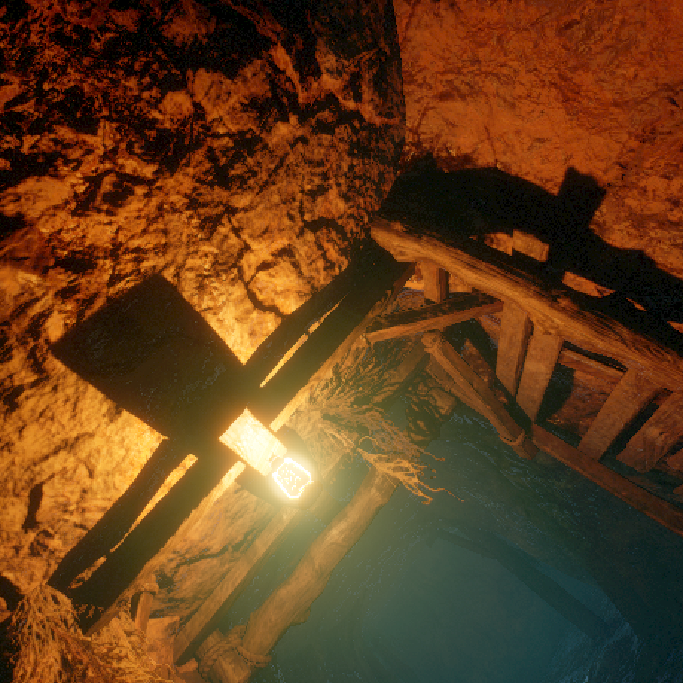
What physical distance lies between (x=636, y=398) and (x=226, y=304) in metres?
3.22

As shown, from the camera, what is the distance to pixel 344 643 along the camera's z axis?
11621 millimetres

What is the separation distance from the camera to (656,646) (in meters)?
8.41

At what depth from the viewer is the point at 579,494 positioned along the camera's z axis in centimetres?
766

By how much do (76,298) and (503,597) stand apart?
1855 cm

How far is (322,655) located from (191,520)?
26.7 feet

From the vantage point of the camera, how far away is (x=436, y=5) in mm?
2881

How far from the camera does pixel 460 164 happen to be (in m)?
3.79

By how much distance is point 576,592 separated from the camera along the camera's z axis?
17111 millimetres

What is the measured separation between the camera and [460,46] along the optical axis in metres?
3.03

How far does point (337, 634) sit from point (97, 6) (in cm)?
1267

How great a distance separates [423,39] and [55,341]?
2.98 metres

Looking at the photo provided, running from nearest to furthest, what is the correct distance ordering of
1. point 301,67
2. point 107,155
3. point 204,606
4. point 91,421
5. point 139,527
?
point 107,155
point 301,67
point 91,421
point 139,527
point 204,606

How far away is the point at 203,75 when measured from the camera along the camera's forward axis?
2071mm

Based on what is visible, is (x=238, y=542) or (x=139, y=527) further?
(x=238, y=542)

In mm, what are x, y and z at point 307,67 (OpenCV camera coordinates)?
(-204, -1603, 2630)

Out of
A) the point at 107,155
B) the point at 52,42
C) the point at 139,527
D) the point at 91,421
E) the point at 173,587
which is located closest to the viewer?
the point at 52,42

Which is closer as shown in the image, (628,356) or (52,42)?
(52,42)

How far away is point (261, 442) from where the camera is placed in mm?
3589

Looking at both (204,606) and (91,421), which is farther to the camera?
(204,606)

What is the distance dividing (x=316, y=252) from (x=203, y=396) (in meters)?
1.40

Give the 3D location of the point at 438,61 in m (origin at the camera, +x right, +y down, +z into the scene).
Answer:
(0.67, -1.96, 3.20)

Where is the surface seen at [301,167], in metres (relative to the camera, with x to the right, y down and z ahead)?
(-0.28, -1.18, 3.10)
